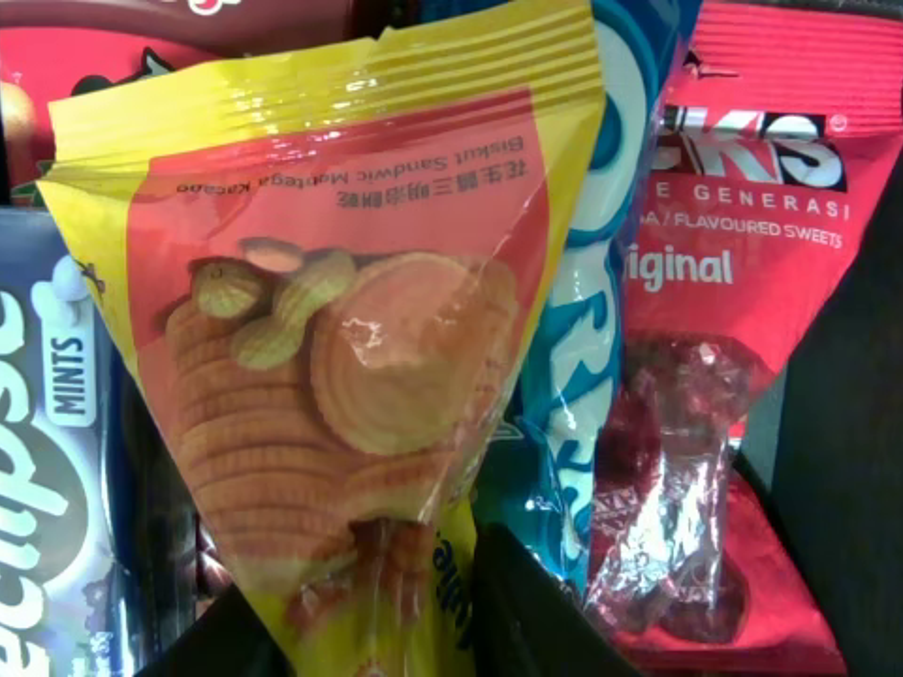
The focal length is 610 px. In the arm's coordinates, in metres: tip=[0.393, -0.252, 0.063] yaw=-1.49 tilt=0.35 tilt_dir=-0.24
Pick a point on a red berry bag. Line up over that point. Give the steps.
Red berry bag: at (783, 134)
Spot straight below the gripper: (386, 555)
Offset right in the image ≈ 0.089 m
Offset up in the image ≈ 0.073 m
Image right, in the arm's axes = (cos(yaw), sin(yaw)) = (cos(-1.49), sin(-1.49)) = (0.081, -0.997)
Image up, in the arm's axes = (-sin(yaw), cos(yaw)) = (0.997, 0.081)
Move = offset right × image right + offset up × image up = 0.089 × (0.081, -0.997) + 0.073 × (0.997, 0.081) = (0.080, -0.083) m
Goal = tip + move = (0.393, -0.252) + (0.080, -0.083) = (0.473, -0.335) m
Length of the move = √(0.080² + (-0.083)²) = 0.115 m
Lined up before the move (within 0.02 m)? 0.115 ≥ 0.02, so no
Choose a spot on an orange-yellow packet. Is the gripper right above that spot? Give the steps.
Orange-yellow packet: at (309, 200)
Spot straight below the gripper: (386, 555)
Offset right in the image ≈ -0.011 m
Offset up in the image ≈ 0.051 m
Image right, in the arm's axes = (cos(yaw), sin(yaw)) = (cos(-1.49), sin(-1.49)) = (0.081, -0.997)
Image up, in the arm's axes = (-sin(yaw), cos(yaw)) = (0.997, 0.081)
Move = offset right × image right + offset up × image up = -0.011 × (0.081, -0.997) + 0.051 × (0.997, 0.081) = (0.050, 0.015) m
Goal = tip + move = (0.393, -0.252) + (0.050, 0.015) = (0.443, -0.237) m
Length of the move = √(0.050² + 0.015²) = 0.052 m
Lined up (within 0.02 m)? 0.052 ≥ 0.02, so no
